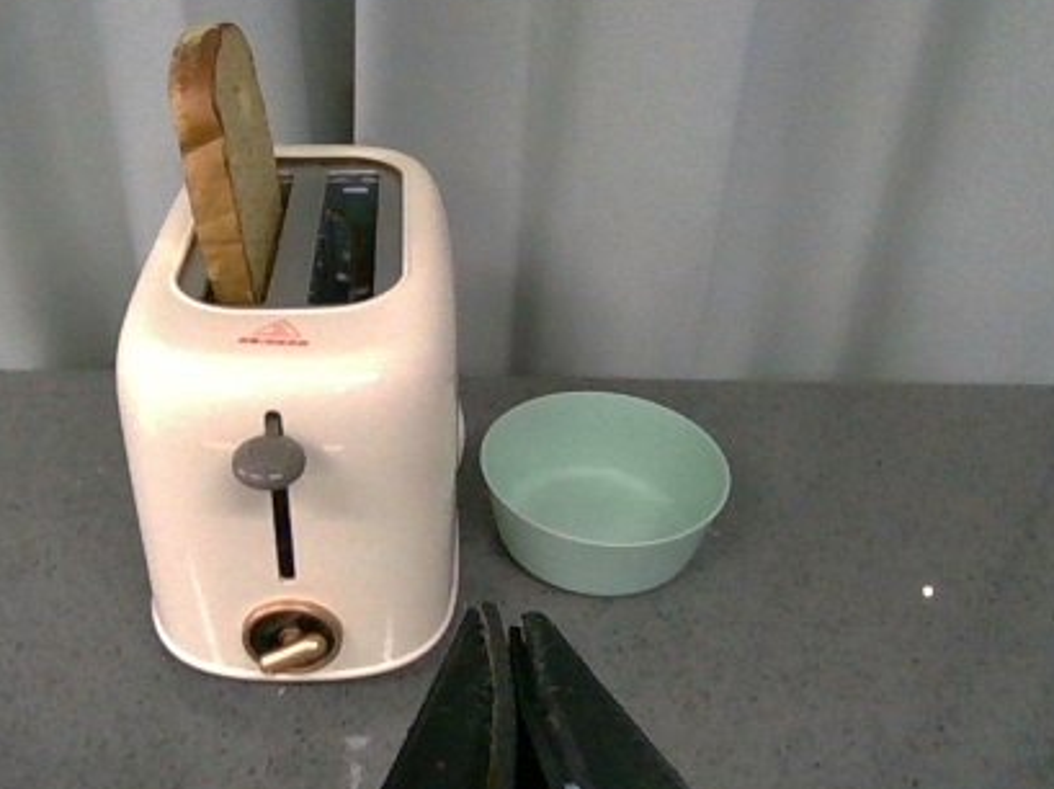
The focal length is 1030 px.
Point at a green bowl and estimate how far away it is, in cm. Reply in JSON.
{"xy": [604, 480], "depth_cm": 55.2}
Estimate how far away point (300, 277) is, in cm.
40.6
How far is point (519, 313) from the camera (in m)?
0.64
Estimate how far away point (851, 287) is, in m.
0.62
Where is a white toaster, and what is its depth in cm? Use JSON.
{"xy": [295, 429], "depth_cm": 34.7}
